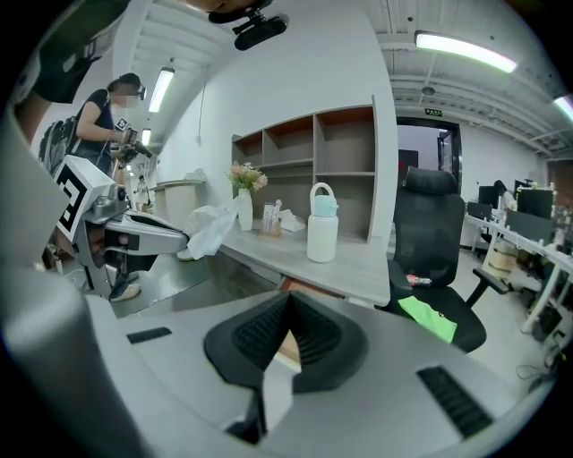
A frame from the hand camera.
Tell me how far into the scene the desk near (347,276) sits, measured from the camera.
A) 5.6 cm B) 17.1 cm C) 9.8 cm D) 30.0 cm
D)
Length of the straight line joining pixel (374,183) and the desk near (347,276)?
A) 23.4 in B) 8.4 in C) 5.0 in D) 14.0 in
D)
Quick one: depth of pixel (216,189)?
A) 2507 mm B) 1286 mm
B)
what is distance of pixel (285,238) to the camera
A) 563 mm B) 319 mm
A)
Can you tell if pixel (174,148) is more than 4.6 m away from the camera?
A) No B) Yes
A)
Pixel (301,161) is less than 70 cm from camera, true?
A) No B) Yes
B)
